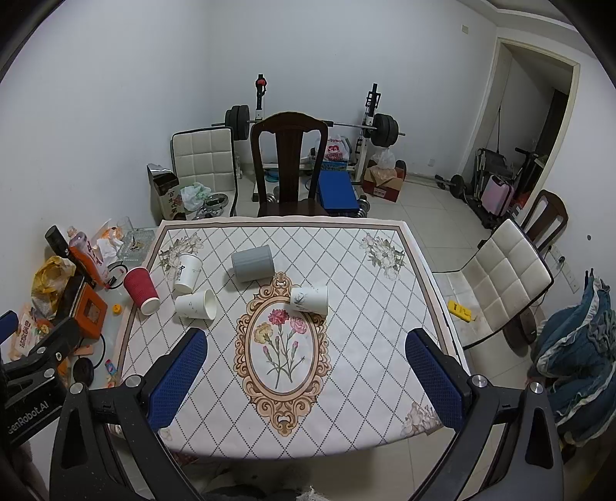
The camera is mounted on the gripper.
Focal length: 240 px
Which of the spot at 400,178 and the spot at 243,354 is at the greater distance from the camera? spot at 400,178
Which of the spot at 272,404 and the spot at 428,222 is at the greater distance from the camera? spot at 428,222
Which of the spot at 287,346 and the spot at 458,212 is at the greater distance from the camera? spot at 458,212
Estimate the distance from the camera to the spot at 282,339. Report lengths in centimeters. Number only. 51.5
